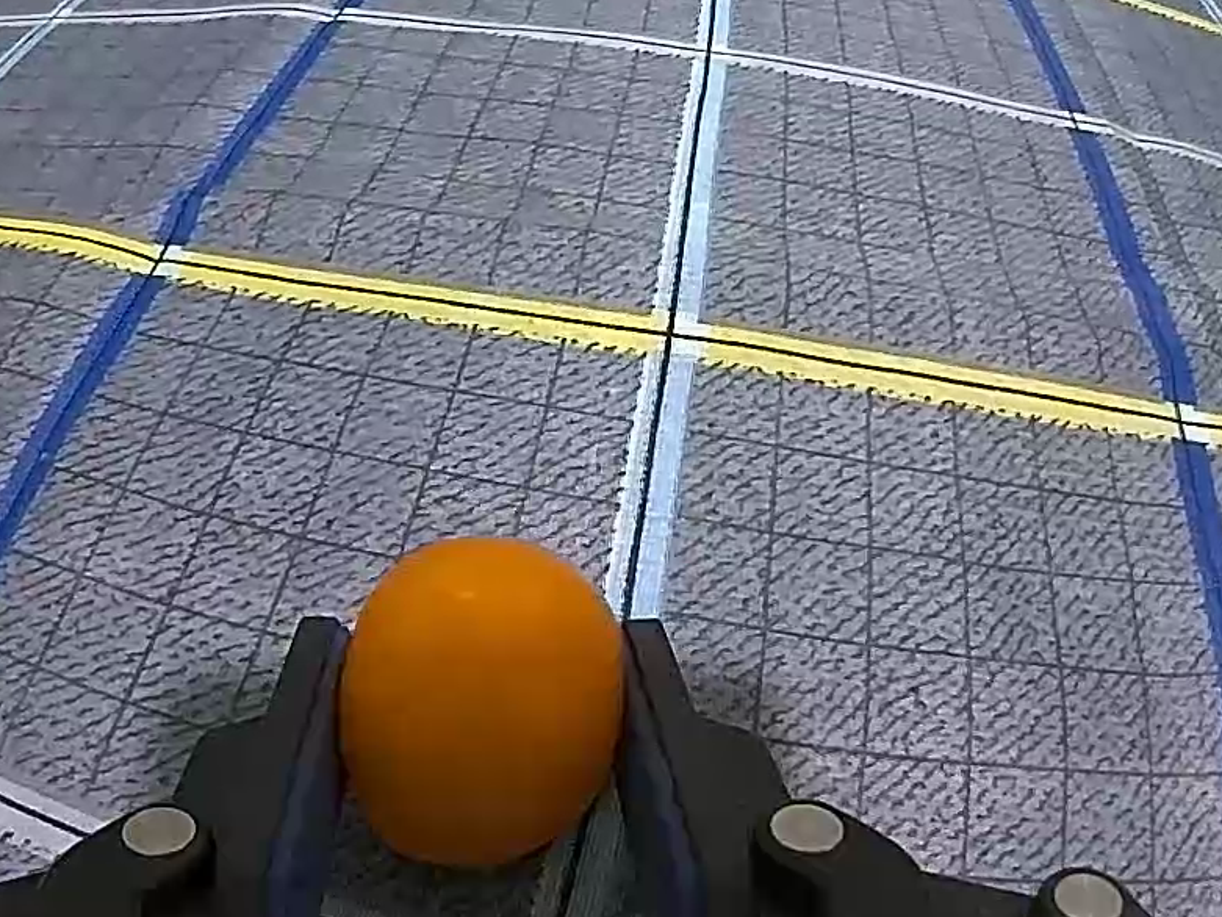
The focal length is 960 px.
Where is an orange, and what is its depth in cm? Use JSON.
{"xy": [485, 653], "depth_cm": 9.7}
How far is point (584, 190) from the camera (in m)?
0.20
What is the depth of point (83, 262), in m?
0.19
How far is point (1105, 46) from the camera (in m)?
0.24
